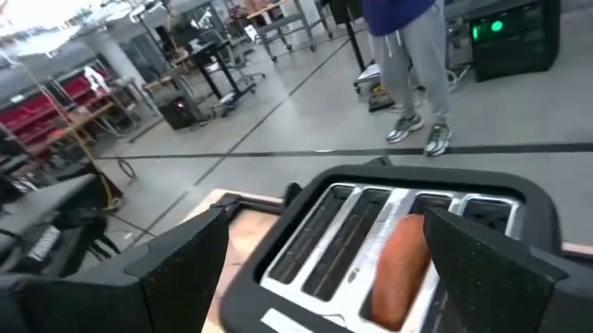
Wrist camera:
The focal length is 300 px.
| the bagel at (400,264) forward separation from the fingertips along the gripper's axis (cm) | 8.9 |
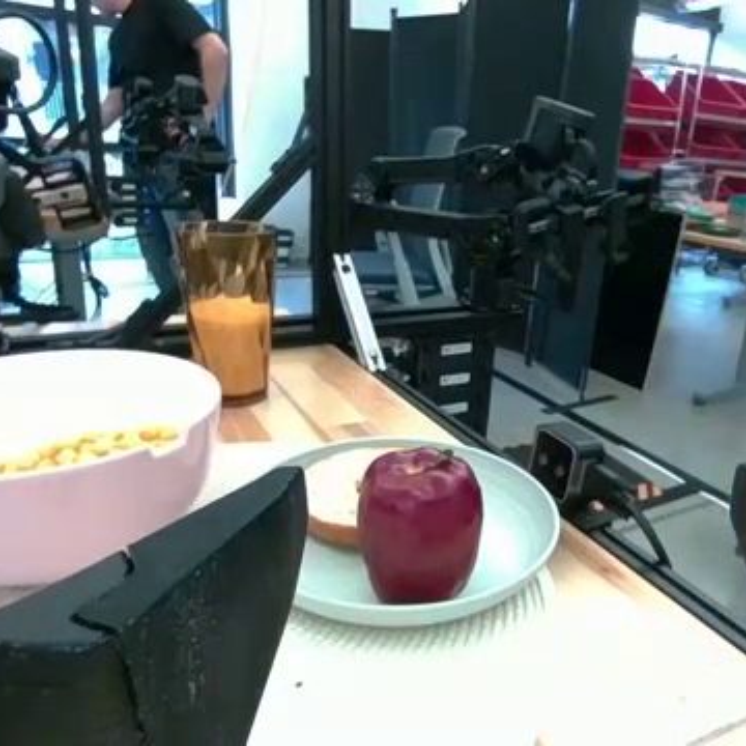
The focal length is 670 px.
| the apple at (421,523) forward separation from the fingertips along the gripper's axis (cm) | 18.5 |
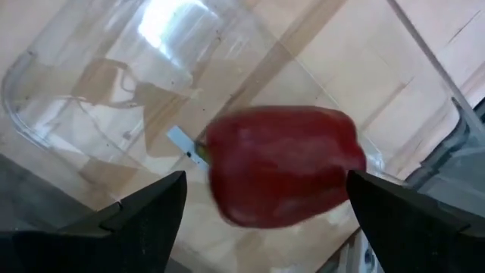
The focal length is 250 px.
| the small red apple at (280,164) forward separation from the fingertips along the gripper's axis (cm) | 0.6 |
